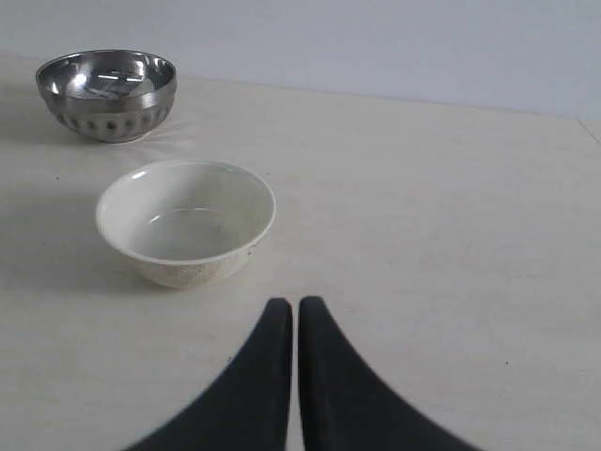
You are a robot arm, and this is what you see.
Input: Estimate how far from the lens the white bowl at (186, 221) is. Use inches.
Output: 15.7 in
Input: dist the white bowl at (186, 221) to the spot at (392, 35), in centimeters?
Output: 40.3 cm
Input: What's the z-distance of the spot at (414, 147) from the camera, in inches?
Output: 22.4 in
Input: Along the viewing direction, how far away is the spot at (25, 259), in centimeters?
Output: 35.8 cm
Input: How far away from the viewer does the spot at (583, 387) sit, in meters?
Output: 0.313 m
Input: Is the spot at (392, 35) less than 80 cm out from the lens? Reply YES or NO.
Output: YES
